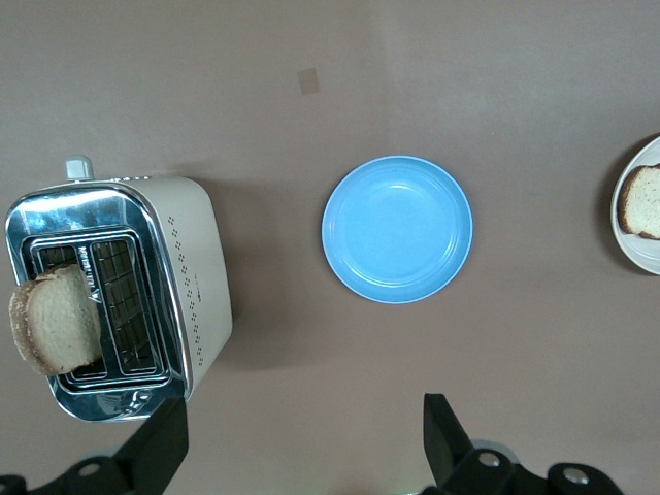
The spot at x=221, y=162 appears at a camera distance of 0.536 metres.
In this image, the depth of the spot at x=527, y=421 is roughly 0.609 metres.
In camera coordinates, the spot at x=350, y=427 has a depth of 0.618 metres.
